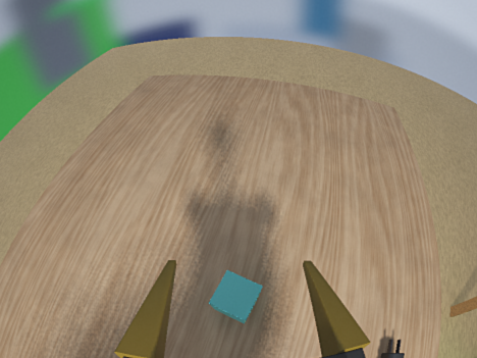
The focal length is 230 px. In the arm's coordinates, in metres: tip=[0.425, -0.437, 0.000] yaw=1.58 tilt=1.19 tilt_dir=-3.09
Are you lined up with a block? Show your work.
Block: pixel (235, 296)
Spot straight below the gripper: (241, 296)
Error right in the picture ≈ -0.005 m
Error up in the picture ≈ 0.000 m
Picture right, in the arm's axes = (cos(yaw), sin(yaw)) = (cos(1.58), sin(1.58)) = (-0.009, 1.000)
Picture up, in the arm's axes = (-sin(yaw), cos(yaw)) = (-1.000, -0.009)
Move = error right * picture right + error up * picture up = -0.005 * (-0.009, 1.000) + 0.000 * (-1.000, -0.009) = (0.000, -0.005) m
New position = tip + move = (0.425, -0.437) + (0.000, -0.005) = (0.425, -0.442) m
Length of the move = sqrt(0.000^2 + (-0.005)^2) = 0.005 m
Lined up (within 0.02 m)? 0.005 < 0.02, so yes
